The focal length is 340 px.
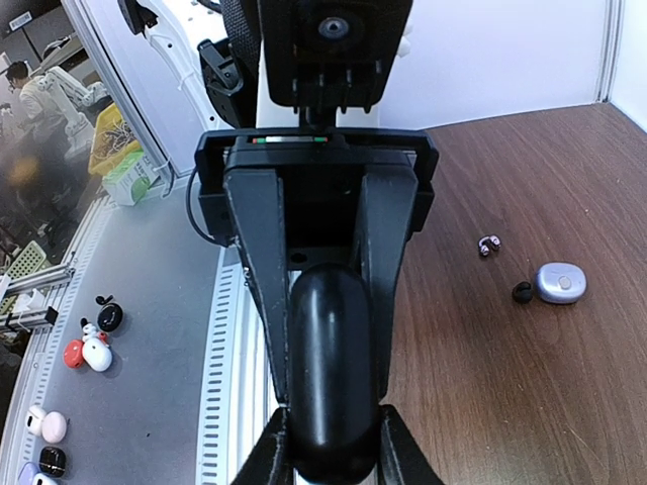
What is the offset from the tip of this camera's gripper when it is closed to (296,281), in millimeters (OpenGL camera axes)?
(-11, 43, -4)

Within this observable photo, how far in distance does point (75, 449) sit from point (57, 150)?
108.3 centimetres

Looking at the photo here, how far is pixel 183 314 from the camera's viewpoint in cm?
44.2

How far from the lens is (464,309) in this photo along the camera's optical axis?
355 millimetres

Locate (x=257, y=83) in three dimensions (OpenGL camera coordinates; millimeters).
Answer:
(-50, 110, -220)

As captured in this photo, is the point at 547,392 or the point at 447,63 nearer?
the point at 547,392

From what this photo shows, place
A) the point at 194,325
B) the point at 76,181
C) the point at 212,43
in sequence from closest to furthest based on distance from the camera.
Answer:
the point at 212,43, the point at 194,325, the point at 76,181

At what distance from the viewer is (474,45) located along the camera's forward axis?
53.2cm

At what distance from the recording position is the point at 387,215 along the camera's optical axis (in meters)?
0.12

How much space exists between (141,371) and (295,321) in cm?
42.1

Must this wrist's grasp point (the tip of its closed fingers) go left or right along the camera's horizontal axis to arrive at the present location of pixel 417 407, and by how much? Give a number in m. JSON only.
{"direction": "right", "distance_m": 0.085}

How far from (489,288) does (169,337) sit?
414mm

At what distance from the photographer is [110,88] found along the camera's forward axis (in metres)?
0.52

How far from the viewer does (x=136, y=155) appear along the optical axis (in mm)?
676

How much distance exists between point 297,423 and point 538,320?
342mm

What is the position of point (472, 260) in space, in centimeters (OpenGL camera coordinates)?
(17.6, -2.4, -39.4)

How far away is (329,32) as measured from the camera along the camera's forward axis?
0.08m

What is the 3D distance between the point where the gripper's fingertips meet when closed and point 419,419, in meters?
0.25

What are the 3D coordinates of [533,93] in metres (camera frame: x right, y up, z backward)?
(0.443, 0.318, -0.604)

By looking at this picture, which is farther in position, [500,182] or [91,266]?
[91,266]

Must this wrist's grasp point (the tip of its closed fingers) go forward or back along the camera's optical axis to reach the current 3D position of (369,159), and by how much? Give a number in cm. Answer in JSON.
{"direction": "forward", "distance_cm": 3.3}

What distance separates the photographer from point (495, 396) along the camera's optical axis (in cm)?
28.3

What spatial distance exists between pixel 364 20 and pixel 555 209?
45.2 cm

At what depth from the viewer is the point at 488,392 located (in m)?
0.29

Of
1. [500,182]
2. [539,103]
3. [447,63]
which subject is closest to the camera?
[500,182]

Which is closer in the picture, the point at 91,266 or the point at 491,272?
the point at 491,272

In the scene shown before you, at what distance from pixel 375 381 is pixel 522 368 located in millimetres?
296
